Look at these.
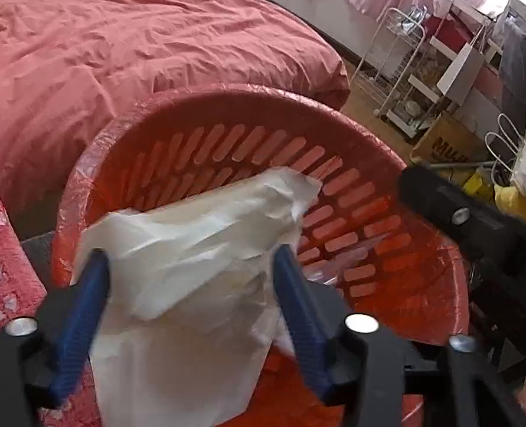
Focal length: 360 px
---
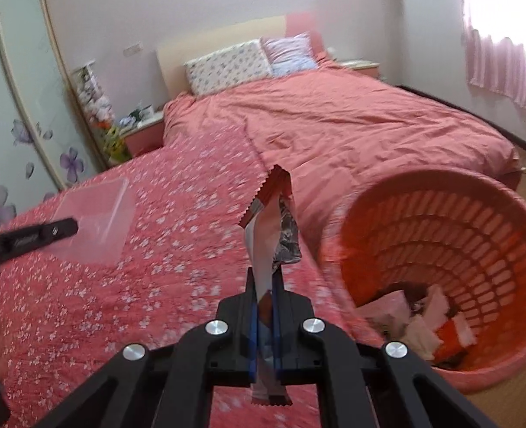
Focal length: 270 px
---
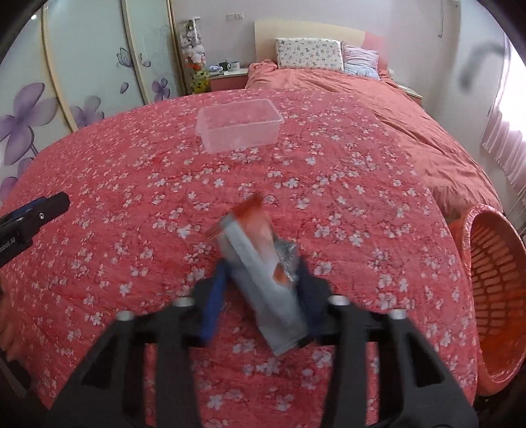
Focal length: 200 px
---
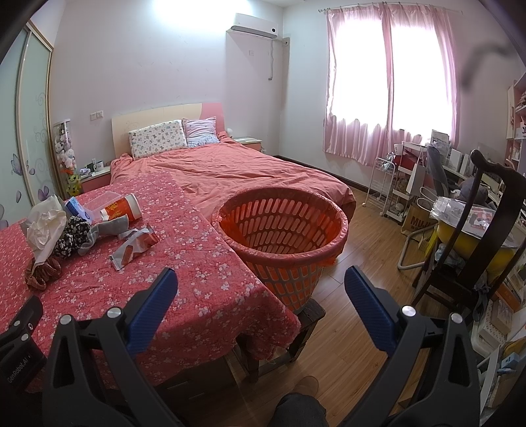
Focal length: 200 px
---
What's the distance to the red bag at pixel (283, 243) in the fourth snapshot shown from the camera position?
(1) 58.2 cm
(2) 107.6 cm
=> 1
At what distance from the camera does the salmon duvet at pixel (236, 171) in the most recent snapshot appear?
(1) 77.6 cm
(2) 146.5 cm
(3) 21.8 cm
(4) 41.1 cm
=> 2
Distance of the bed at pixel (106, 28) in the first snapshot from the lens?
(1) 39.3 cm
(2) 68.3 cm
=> 2
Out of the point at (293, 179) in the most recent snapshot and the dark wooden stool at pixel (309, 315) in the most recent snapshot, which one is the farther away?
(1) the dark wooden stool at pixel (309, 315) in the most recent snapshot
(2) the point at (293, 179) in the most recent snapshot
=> 2
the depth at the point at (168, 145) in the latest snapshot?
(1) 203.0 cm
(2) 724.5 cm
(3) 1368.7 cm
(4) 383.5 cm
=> 1
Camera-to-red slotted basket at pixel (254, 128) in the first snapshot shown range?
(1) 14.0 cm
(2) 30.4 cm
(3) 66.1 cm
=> 2
